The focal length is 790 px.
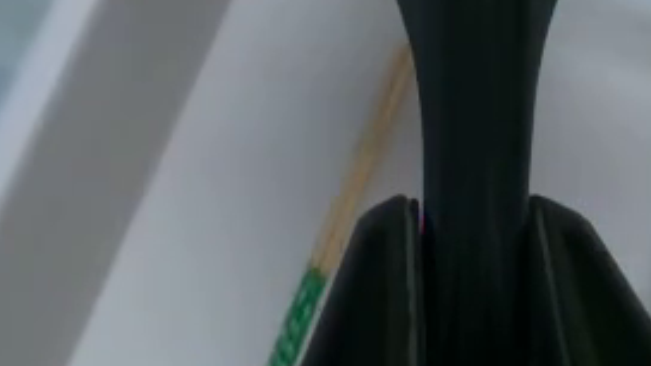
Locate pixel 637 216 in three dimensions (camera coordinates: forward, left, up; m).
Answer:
(0.481, -0.200, -0.021)

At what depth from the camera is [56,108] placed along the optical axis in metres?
0.36

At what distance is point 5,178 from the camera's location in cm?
34.0

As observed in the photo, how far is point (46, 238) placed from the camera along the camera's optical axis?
386 mm

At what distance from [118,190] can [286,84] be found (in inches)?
4.70

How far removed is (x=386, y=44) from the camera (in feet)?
1.60

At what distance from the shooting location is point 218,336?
467 millimetres

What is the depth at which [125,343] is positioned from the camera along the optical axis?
47.1 cm

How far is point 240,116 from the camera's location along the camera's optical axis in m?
0.49

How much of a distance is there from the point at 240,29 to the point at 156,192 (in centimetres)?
11.4

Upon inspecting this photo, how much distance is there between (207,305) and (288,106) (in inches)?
5.13

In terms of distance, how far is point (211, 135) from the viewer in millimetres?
491

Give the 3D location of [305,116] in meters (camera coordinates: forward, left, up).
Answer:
(0.490, 0.011, 0.041)

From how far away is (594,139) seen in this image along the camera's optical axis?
46.7 centimetres

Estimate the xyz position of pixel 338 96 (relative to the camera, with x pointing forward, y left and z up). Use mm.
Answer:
(488, -10, 52)

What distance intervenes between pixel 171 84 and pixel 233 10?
71 millimetres
